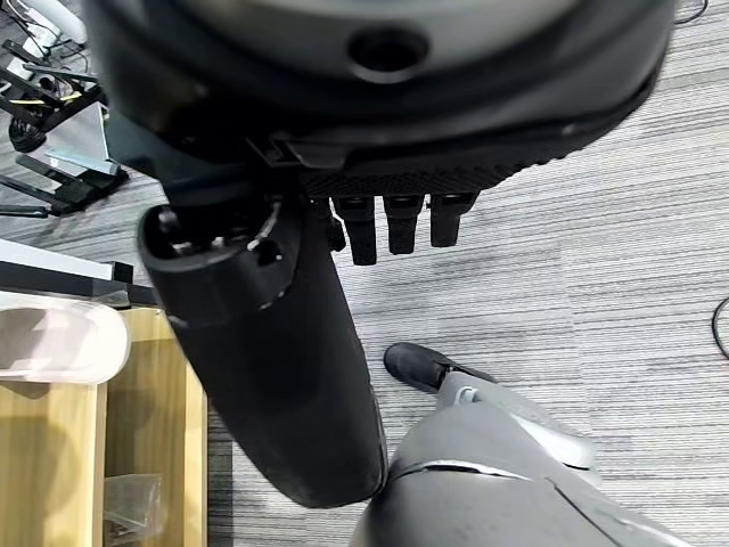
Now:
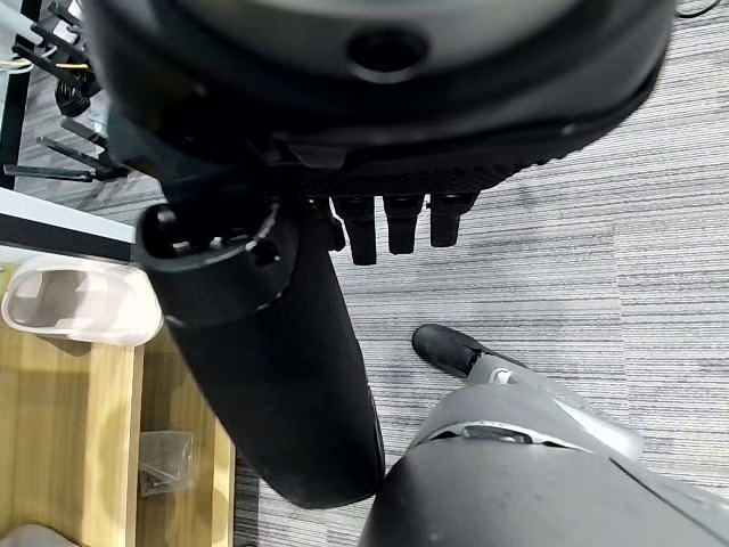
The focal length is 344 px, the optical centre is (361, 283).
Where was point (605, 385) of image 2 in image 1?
[565, 390]
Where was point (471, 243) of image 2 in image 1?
[433, 263]
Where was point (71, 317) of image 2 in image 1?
[27, 357]
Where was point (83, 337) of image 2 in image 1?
[42, 378]
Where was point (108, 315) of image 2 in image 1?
[68, 352]
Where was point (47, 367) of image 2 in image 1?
[1, 413]
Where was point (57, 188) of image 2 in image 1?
[9, 225]
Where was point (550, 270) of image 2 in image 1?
[507, 285]
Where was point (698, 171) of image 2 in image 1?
[629, 190]
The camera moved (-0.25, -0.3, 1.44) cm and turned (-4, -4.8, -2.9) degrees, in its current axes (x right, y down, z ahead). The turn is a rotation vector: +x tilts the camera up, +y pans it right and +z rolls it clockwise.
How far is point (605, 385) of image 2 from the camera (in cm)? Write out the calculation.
Same point in image 1: (565, 390)
Lens distortion: small
With the camera's turn undone = (565, 390) rotated by (4, 4.8, 2.9) degrees = (596, 380)
Shift in x = 596 − 605 = -9 px, too small to triangulate
Depth by eye ≈ 49.3 cm
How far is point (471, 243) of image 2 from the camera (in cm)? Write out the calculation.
Same point in image 1: (433, 263)
Lens distortion: small
With the camera's turn undone = (433, 263) rotated by (4, 4.8, 2.9) degrees = (466, 243)
Shift in x = 466 − 471 = -5 px, too small to triangulate
Depth by eye ≈ 57.1 cm
